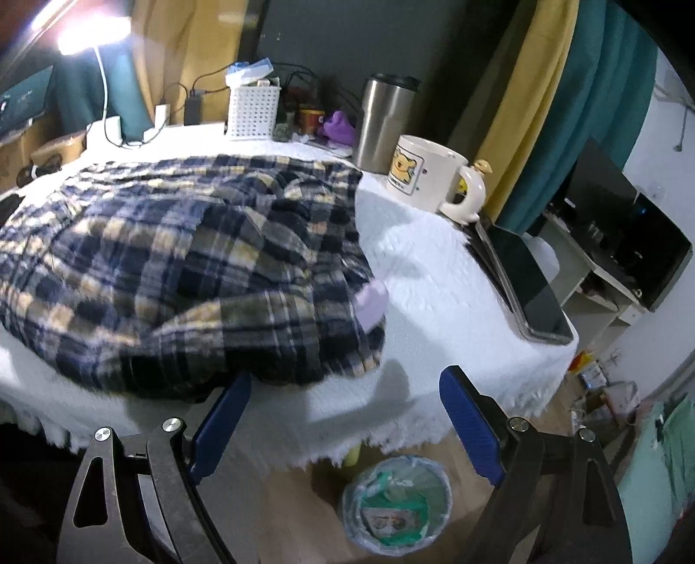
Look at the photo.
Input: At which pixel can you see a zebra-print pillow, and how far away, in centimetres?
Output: no zebra-print pillow visible
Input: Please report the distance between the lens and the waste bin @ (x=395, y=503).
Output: around 45.3 cm
